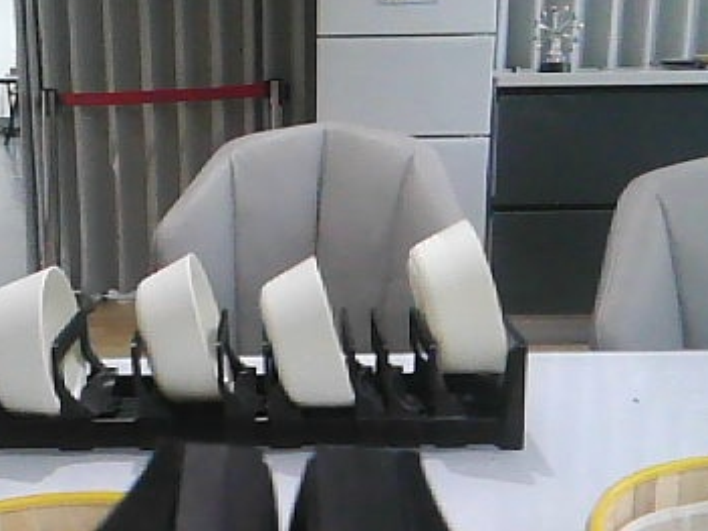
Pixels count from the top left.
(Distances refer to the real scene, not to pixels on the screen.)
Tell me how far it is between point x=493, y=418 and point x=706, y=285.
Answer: The actual distance between point x=493, y=418 and point x=706, y=285 is close to 493 millimetres.
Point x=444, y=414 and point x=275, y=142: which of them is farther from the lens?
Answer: Between point x=444, y=414 and point x=275, y=142, the greater distance from the camera belongs to point x=275, y=142.
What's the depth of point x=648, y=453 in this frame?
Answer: Point x=648, y=453 has a depth from the camera of 718 millimetres.
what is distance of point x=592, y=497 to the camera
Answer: The camera sees point x=592, y=497 at a depth of 645 millimetres.
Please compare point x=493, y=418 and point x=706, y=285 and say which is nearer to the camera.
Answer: Point x=493, y=418 and point x=706, y=285 differ in depth, and the closer of them is point x=493, y=418.
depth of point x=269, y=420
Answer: The camera's distance to point x=269, y=420 comes out to 705 millimetres.
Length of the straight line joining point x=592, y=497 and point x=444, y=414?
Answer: The distance of point x=592, y=497 from point x=444, y=414 is about 121 millimetres.
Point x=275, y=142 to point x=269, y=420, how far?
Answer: Taking depth into account, point x=275, y=142 and point x=269, y=420 are 952 millimetres apart.
